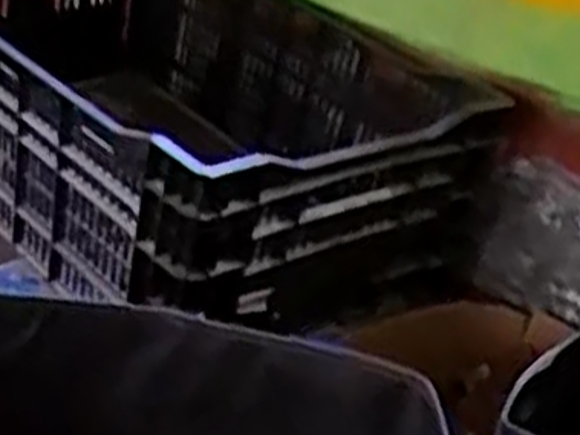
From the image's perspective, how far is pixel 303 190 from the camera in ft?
3.030

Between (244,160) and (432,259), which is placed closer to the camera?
(244,160)

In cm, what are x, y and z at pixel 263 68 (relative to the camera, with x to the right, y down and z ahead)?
(-3.1, -17.2, 125.7)

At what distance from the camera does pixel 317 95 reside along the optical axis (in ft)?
4.084

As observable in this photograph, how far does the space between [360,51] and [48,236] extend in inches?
16.03

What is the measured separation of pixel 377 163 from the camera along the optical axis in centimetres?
98.5

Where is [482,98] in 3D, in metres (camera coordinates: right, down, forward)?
(0.181, -0.111, 1.043)

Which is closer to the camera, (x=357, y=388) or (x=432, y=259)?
(x=357, y=388)

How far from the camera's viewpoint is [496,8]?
1.276 metres

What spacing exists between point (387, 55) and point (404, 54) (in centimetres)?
2.0

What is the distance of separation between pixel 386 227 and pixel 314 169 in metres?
0.142

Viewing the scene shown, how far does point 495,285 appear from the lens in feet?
3.908

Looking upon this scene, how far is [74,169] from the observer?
98.7 cm

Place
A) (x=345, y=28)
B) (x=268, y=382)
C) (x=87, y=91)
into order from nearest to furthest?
(x=268, y=382) < (x=345, y=28) < (x=87, y=91)

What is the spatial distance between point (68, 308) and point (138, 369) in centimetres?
6.6

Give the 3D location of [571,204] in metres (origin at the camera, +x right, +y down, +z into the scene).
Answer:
(0.283, -0.012, 1.114)

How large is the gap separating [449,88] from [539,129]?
0.322ft

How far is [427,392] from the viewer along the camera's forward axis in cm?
68.3

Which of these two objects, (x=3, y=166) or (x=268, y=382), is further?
(x=3, y=166)

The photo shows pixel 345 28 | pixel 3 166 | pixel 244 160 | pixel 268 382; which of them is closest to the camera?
pixel 268 382

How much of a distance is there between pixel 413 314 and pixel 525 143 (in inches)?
8.16

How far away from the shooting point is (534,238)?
115.7cm

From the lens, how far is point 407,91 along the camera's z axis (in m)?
1.152
